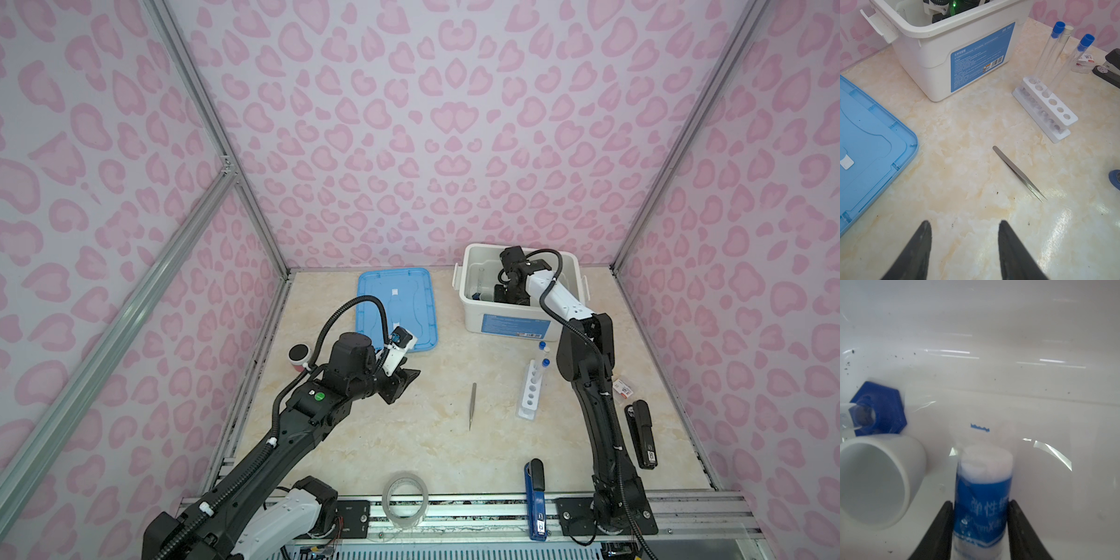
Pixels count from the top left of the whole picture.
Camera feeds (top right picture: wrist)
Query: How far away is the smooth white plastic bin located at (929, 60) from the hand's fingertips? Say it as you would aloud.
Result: Twenty-seven centimetres
